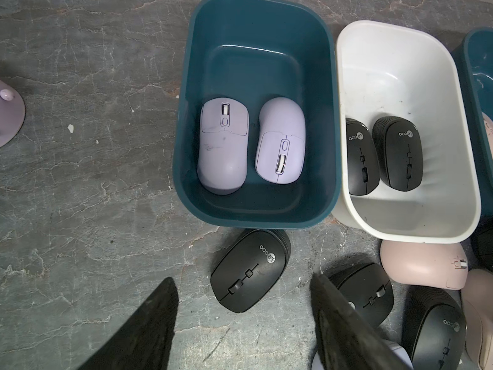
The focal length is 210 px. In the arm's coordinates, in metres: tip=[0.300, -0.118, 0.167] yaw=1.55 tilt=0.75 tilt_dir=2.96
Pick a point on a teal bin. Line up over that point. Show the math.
Teal bin: at (257, 58)
Where the gripper would land: (227, 260)
Gap right in the picture: about 0.040 m
Gap up in the picture: about 0.251 m
Picture right, in the arm's axes = (cos(yaw), sin(yaw)) = (cos(1.55), sin(1.55)) = (0.021, 1.000)
Picture up, in the arm's axes = (-sin(yaw), cos(yaw)) = (-1.000, 0.021)
Move = gap right * picture right + gap up * picture up = 0.040 * (0.021, 1.000) + 0.251 * (-1.000, 0.021) = (-0.250, 0.045) m
Goal = tip + move = (0.300, -0.118) + (-0.250, 0.045) = (0.050, -0.073) m
Distance to move = sqrt((-0.250)^2 + 0.045^2) = 0.254 m
Already lined up (within 0.02 m)? 0.254 >= 0.02, so no
